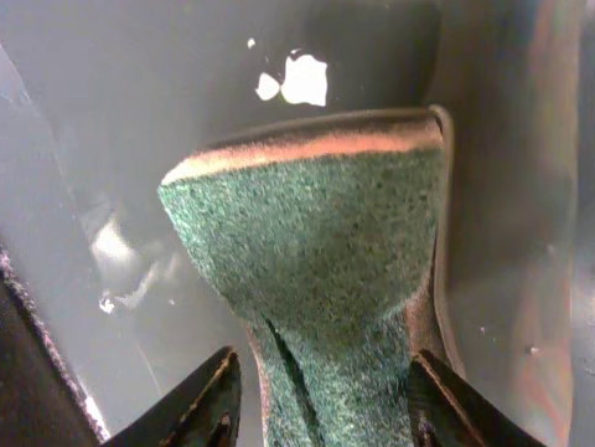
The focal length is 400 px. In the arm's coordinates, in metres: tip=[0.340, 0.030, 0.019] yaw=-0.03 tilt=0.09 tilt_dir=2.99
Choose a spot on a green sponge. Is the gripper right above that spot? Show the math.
Green sponge: pixel (303, 205)
Spot straight below the gripper: (321, 369)
Offset right in the picture ≈ -0.002 m
Offset up in the picture ≈ 0.043 m
Picture right, in the arm's axes = (cos(yaw), sin(yaw)) = (cos(-0.03), sin(-0.03)) = (1.000, -0.030)
Picture up, in the arm's axes = (-sin(yaw), cos(yaw)) = (0.030, 1.000)
Move = offset right * picture right + offset up * picture up = -0.002 * (1.000, -0.030) + 0.043 * (0.030, 1.000) = (-0.001, 0.043) m
Goal = tip + move = (0.340, 0.030) + (-0.001, 0.043) = (0.339, 0.073) m
Distance to move = sqrt((-0.001)^2 + 0.043^2) = 0.043 m
Lined up (within 0.02 m)? 0.043 >= 0.02, so no
